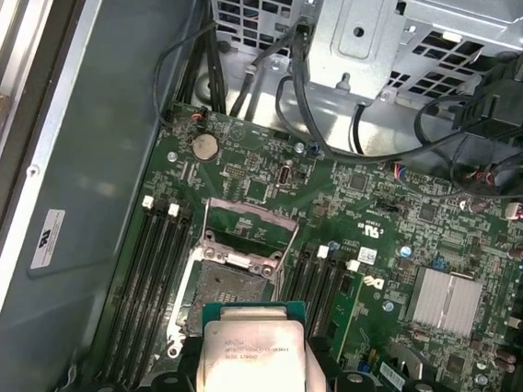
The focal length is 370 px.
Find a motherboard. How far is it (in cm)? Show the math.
Position in the image: (395, 268)
Endpoints: (127, 237), (513, 348)
Size in the image = √((513 − 127)² + (348 − 237)²) = 402 px
Physical size ≈ 30.8 cm
Distance from the camera = focal length × physical size / size in the image = 370 × 30.8 / 402 = 28.3 cm
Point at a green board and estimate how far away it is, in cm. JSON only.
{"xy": [354, 206], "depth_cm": 28.5}
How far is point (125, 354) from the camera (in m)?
0.283
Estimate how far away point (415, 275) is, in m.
0.281
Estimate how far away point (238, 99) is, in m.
0.306
